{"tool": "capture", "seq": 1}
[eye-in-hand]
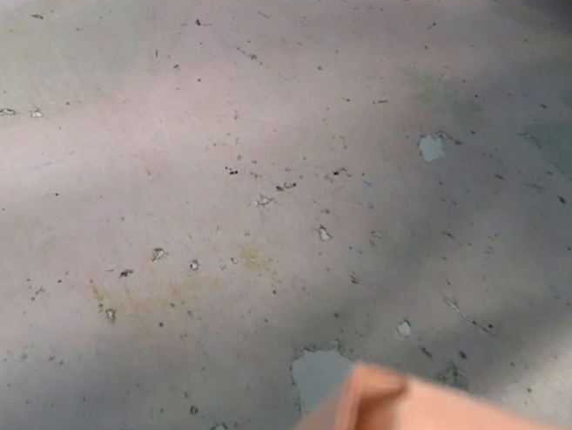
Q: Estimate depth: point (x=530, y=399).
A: 6.8 inches.
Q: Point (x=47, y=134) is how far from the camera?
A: 7.3 inches.
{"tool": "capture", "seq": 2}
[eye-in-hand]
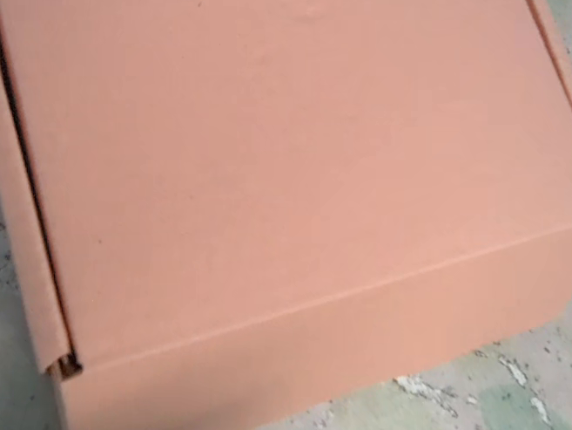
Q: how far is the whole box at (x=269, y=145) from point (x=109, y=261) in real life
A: 1.7 inches.
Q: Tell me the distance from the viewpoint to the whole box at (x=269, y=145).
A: 5.2 inches.
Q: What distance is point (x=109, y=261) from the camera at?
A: 4.4 inches.
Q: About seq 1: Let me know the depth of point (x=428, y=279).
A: 7.5 inches.
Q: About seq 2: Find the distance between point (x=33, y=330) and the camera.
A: 4.1 inches.
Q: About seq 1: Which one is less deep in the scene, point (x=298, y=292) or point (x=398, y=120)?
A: Point (x=298, y=292).
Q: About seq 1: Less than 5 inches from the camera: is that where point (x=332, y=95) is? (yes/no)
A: No.
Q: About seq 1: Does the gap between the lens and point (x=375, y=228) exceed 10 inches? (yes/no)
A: No.
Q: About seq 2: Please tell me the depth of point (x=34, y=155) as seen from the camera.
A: 4.4 inches.
